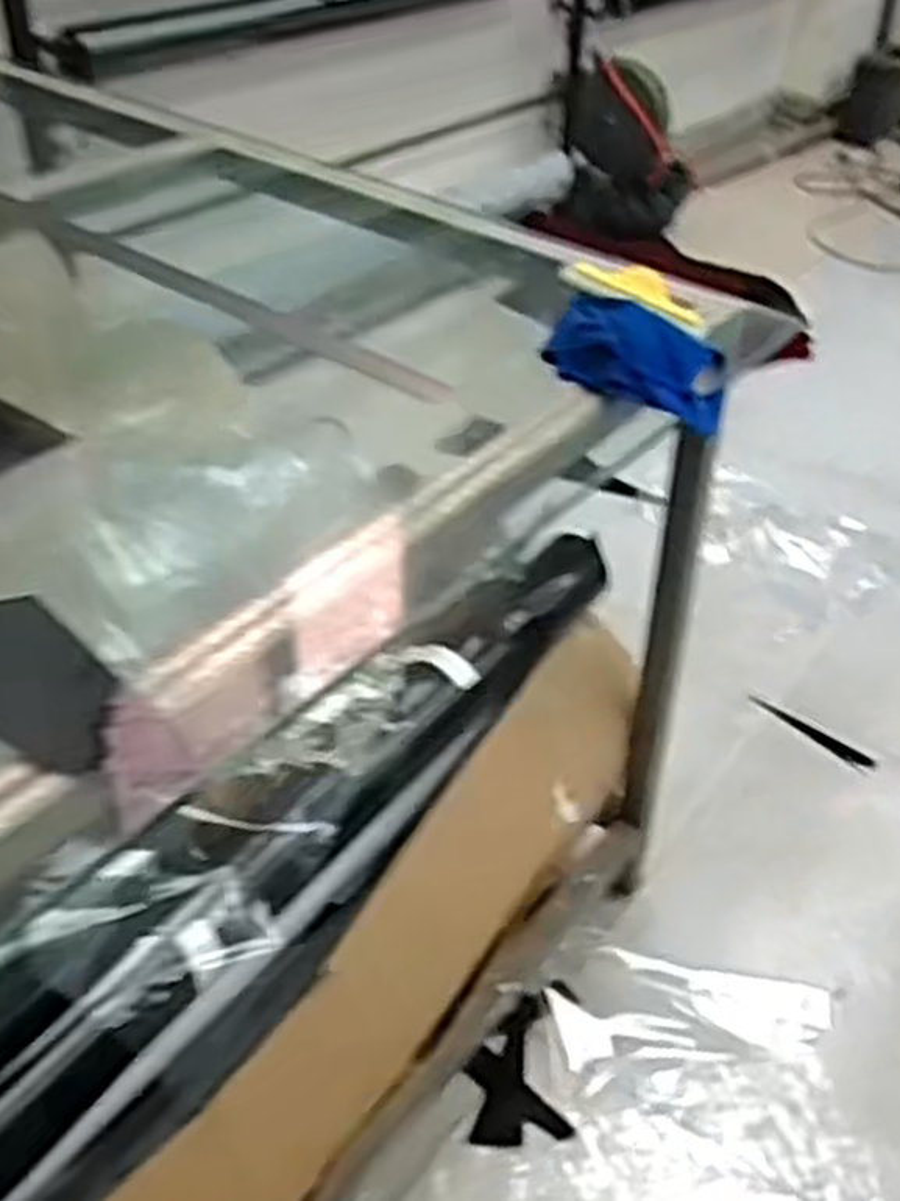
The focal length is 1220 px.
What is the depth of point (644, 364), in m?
1.085
